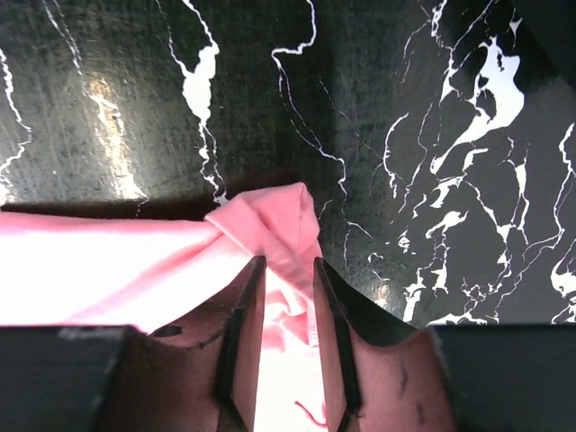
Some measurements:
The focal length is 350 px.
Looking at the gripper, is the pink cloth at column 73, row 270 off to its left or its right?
Left.
